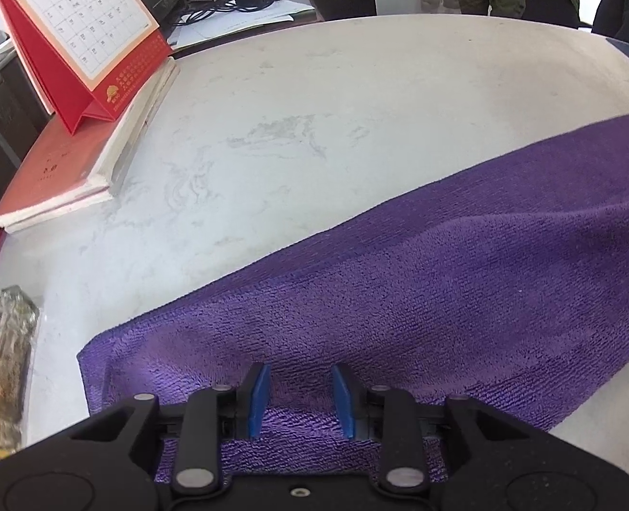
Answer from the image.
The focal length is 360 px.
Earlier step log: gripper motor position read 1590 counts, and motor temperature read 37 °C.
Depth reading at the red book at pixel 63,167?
The distance from the camera to the red book at pixel 63,167 is 0.283 m.
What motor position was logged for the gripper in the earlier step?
1590 counts
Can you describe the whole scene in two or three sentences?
A purple towel lies across a pale, faintly marked table, with a two-fingered black gripper at the bottom of the view. At the upper left, a red desk calendar stands on a thick book with a reddish cover, and a clear-wrapped item sits at the left edge. Papers and dark cables are visible in the background.
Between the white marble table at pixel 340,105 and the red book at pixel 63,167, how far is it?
The red book at pixel 63,167 and the white marble table at pixel 340,105 sit about 0.273 m from each other.
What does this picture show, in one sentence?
A black gripper with blue-tipped fingers is held over a purple towel spread on a pale tabletop, with a red desk calendar and a thick book nearby.
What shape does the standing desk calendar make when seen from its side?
A triangle
